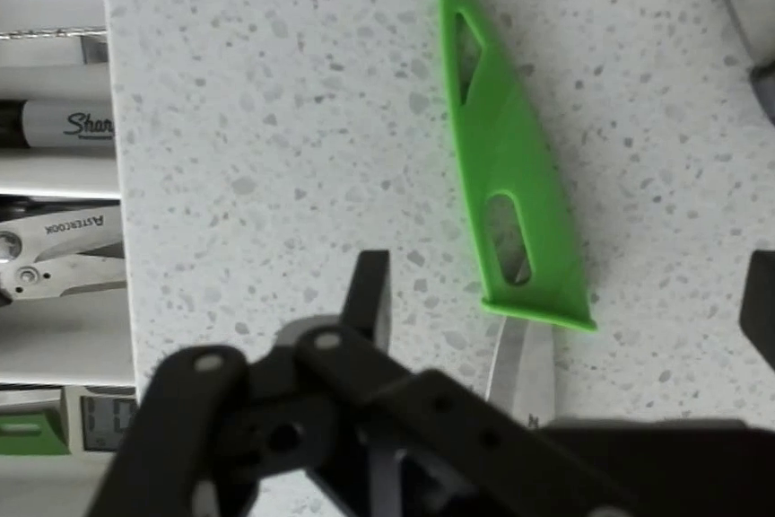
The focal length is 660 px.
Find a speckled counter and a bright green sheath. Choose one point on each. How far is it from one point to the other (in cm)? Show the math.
Speckled counter: at (266, 107), depth: about 16.7 cm
Bright green sheath: at (506, 143), depth: about 16.8 cm
Gap in the image plane: about 6.1 cm
Depth gap = 16.8 - 16.7 = 0.1 cm
Straight-line distance = sqrt(gap in the image plane^2 + depth gap^2) = sqrt(6.1^2 + 0.1^2) = 6.1 cm
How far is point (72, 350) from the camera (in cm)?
32.3
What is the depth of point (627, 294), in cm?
18.9
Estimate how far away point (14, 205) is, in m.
0.30
